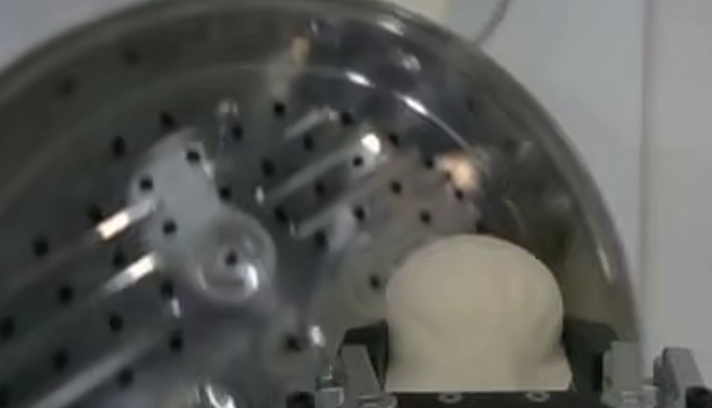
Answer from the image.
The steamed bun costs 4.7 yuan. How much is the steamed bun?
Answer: 4.7 yuan
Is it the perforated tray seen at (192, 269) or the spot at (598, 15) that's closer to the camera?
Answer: The perforated tray seen at (192, 269).
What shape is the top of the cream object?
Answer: Its top is a smooth, rounded dome.
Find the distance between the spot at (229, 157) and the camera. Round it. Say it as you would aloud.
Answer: Thirty-two centimetres.
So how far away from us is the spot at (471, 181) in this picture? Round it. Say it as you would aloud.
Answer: Thirty-four centimetres.
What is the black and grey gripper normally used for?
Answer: It is used for grasping and holding objects.
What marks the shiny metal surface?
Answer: It is dotted with many small dark holes.
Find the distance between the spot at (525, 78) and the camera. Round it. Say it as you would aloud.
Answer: Fifty-three centimetres.
